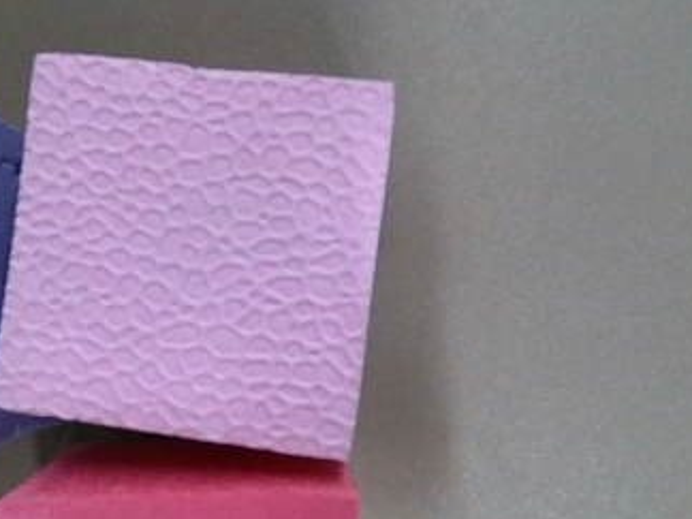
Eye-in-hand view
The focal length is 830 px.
Measure the width of the pink block at (201, 208) from the image. 5.8 centimetres or so.
